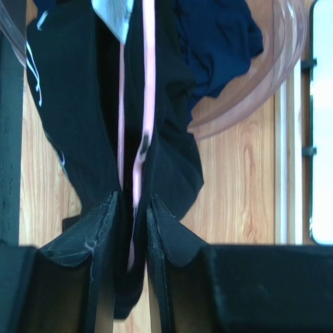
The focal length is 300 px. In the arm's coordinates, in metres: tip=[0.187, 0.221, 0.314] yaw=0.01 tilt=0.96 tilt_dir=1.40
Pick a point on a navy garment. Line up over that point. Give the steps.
Navy garment: at (217, 42)
Spot straight below the gripper: (84, 187)
Gap right in the picture ≈ 0.190 m
Gap up in the picture ≈ 0.216 m
Picture right, in the arm's axes = (cos(yaw), sin(yaw)) = (cos(0.01), sin(0.01)) = (1.000, 0.010)
Picture up, in the arm's axes = (-sin(yaw), cos(yaw)) = (-0.010, 1.000)
Move = gap right · picture right + gap up · picture up = 0.190 · (1.000, 0.010) + 0.216 · (-0.010, 1.000) = (0.188, 0.218) m
New position = tip + move = (0.187, 0.221) + (0.188, 0.218) = (0.375, 0.439) m
Length of the move = √(0.188² + 0.218²) = 0.288 m
Lined up to begin with (within 0.02 m)? 0.288 ≥ 0.02, so no
